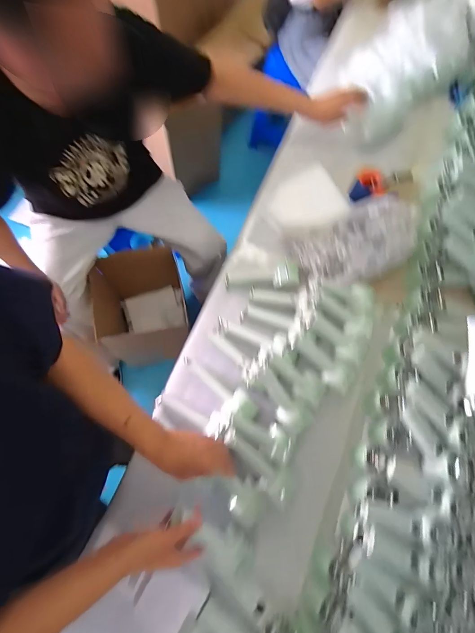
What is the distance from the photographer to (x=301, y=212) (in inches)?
33.74

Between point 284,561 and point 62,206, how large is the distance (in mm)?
1115

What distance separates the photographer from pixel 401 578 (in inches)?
23.31

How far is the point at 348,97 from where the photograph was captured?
35.33 inches

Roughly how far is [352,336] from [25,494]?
618 mm

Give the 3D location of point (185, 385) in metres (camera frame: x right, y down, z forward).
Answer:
(-0.112, 0.150, 0.711)

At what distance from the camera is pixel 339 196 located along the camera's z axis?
81.0 centimetres

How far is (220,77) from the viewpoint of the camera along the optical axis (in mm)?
882

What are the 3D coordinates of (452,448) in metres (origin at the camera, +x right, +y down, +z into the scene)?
(0.425, 0.260, 0.647)

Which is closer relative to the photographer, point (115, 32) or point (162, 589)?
point (162, 589)

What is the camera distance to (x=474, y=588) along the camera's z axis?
592 millimetres

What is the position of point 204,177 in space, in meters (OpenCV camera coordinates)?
(-0.151, -0.643, 1.519)

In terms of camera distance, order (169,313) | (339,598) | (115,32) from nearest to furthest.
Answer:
(339,598) → (115,32) → (169,313)

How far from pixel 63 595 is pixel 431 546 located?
598mm

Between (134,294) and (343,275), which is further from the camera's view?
(134,294)

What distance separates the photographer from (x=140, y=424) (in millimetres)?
515

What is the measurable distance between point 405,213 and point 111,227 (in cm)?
81.2

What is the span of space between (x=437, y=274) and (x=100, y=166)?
890 mm

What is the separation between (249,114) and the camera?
1517mm

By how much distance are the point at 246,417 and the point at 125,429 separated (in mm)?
235

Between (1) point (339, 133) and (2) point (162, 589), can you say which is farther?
(1) point (339, 133)

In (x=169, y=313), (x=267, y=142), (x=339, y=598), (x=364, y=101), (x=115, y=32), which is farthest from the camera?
(x=267, y=142)

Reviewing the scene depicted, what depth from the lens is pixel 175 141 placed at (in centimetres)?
128.6
